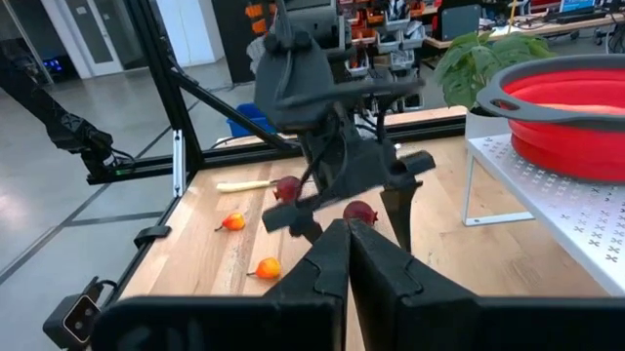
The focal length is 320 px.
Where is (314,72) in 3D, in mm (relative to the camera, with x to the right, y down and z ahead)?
(1, -78, 235)

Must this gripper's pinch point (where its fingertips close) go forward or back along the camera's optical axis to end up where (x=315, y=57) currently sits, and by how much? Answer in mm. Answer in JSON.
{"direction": "forward", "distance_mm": 127}

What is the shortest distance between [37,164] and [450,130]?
3.99m

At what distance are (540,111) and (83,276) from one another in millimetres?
2076

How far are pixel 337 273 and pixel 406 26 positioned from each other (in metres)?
2.31

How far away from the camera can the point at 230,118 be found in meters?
0.69

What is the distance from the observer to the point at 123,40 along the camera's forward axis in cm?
511.3

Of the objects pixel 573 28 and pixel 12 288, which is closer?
pixel 12 288

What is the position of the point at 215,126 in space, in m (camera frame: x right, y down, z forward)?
(-0.981, -0.508, 3.148)

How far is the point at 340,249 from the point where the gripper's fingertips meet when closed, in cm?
3.0

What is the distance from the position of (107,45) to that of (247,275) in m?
6.13

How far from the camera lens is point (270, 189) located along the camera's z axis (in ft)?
2.08

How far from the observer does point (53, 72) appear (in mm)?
5109

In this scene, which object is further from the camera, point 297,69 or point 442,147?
point 442,147

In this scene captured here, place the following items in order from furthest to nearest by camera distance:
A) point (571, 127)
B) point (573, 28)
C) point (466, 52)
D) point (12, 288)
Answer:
point (573, 28), point (12, 288), point (466, 52), point (571, 127)

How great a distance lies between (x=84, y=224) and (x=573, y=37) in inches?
213.00

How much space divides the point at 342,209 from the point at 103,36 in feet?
20.06

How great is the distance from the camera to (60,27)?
4832mm

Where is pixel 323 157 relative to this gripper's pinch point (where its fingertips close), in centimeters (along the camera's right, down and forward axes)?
(-0.1, -3.7, 19.3)

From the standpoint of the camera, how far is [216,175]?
72.1 cm

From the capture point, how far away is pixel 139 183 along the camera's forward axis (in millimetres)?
2526

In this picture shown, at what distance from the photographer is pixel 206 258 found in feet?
1.59

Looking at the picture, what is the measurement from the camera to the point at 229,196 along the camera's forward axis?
634 mm

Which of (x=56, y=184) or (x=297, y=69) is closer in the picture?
(x=297, y=69)

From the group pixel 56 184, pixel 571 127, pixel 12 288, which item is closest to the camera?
pixel 571 127

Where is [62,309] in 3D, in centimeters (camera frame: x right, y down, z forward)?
(-29.9, 15.8, 37.0)

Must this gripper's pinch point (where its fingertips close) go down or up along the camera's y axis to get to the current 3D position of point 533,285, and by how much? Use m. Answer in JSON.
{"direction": "down", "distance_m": 0.109}
